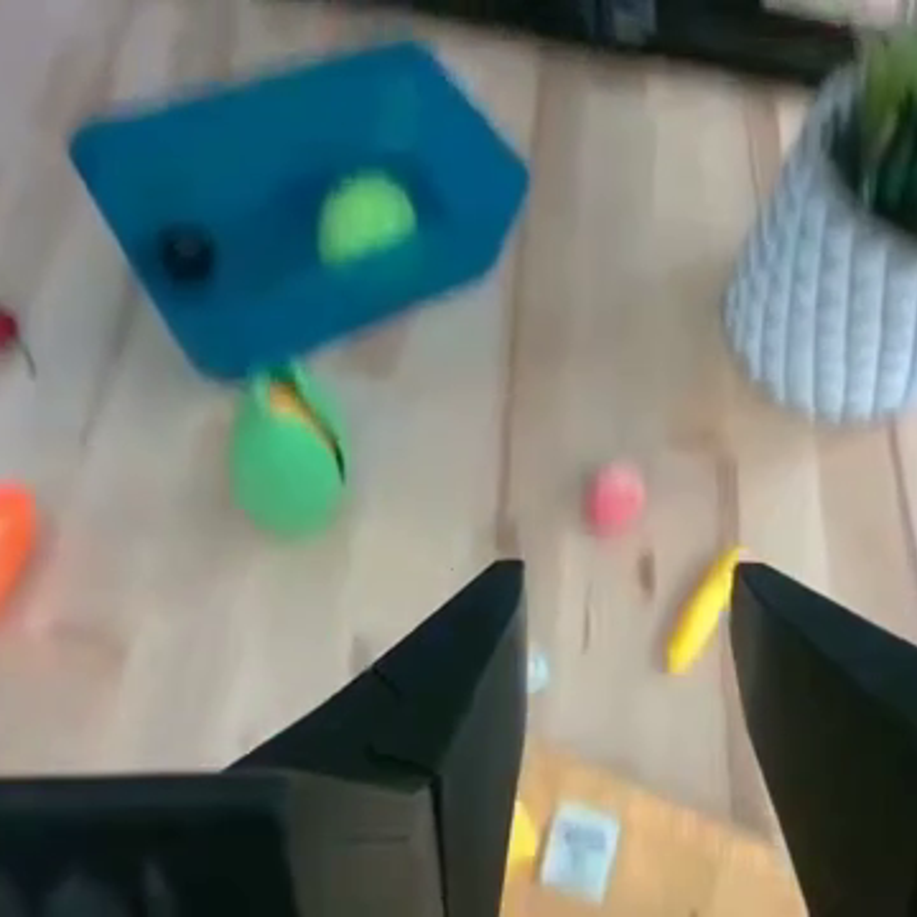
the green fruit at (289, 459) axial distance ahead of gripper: 19 cm.
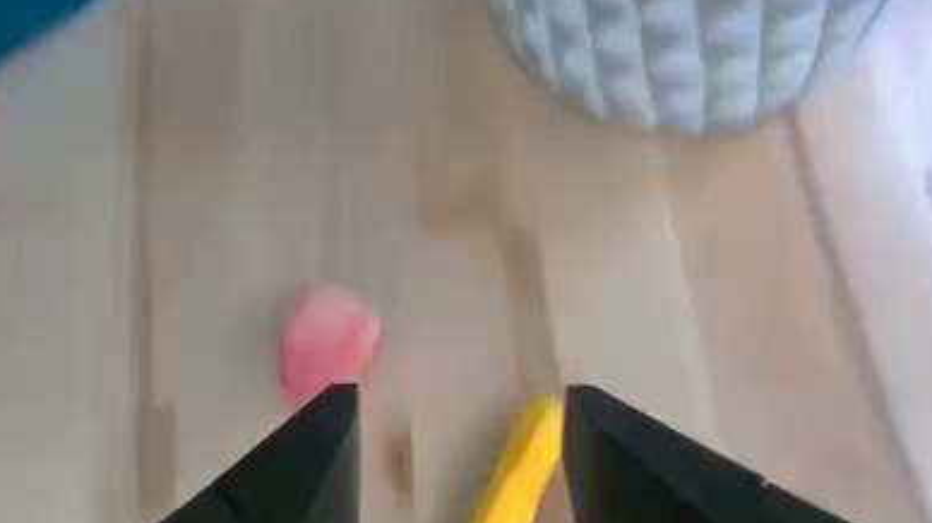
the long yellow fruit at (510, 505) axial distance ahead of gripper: 7 cm.
